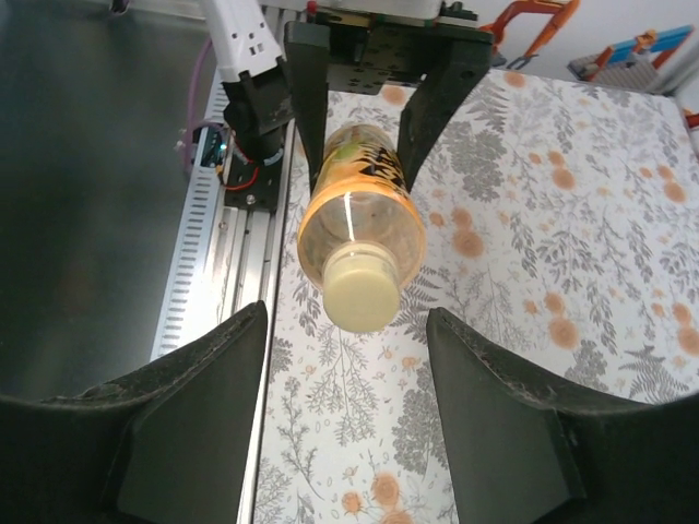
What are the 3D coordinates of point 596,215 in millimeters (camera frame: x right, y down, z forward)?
(383, -70, 666)

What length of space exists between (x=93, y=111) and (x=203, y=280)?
309 millimetres

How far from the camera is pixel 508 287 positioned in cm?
58.7

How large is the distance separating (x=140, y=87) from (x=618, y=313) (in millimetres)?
766

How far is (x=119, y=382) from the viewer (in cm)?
8.2

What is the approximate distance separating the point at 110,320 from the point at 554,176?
66.5 centimetres

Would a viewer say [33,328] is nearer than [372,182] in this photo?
No

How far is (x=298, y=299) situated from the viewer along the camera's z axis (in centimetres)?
53.4

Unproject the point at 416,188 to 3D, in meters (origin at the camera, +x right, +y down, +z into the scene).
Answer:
(0.096, -0.106, 0.633)

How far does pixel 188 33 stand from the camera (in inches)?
27.34

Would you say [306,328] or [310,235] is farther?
[306,328]

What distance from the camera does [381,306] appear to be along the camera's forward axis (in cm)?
16.6

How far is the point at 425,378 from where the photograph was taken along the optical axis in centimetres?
51.7

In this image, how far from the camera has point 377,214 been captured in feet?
0.622

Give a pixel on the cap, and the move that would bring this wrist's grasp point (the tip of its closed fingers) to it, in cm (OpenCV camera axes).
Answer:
(358,286), offset (0.4, -0.9, 1.2)

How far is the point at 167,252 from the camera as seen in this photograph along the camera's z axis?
534 mm

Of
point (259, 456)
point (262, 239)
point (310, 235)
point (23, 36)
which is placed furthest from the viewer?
point (23, 36)

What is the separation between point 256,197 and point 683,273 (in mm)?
643
